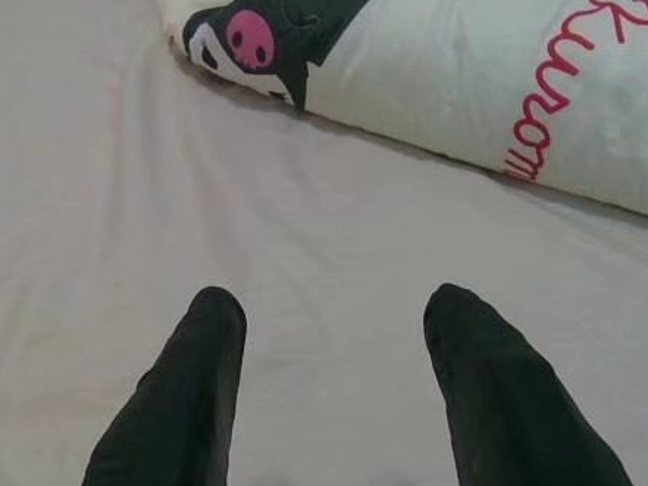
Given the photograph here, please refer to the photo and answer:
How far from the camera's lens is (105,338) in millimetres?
324

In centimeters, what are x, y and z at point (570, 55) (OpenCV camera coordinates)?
(12.9, -9.9, 32.9)

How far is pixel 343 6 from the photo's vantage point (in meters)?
0.384

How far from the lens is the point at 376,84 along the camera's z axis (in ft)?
1.272

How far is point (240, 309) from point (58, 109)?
473mm

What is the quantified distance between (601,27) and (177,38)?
0.313m

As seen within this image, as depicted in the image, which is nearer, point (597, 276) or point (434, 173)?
point (597, 276)

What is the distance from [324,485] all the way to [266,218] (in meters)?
0.176

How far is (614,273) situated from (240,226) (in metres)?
0.211

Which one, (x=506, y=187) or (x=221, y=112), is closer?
(x=506, y=187)

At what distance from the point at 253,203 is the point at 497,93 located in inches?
6.31

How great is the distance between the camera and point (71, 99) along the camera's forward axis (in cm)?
51.4

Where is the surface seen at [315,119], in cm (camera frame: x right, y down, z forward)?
(-0.7, -9.1, 44.8)

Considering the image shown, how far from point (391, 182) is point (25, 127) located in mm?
315

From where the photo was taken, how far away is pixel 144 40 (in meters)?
0.573

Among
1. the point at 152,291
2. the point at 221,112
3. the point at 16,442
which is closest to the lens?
the point at 16,442

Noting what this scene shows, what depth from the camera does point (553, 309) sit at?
30.9 centimetres

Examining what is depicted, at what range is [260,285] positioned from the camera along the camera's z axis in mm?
341

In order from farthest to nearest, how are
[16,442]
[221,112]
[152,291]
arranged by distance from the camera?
[221,112] → [152,291] → [16,442]

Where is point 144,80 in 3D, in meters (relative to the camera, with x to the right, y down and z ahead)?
(-0.158, -0.143, 0.520)

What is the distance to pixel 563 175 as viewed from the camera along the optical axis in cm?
34.8

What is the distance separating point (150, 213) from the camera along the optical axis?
1.299 ft

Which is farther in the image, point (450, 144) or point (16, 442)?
point (450, 144)
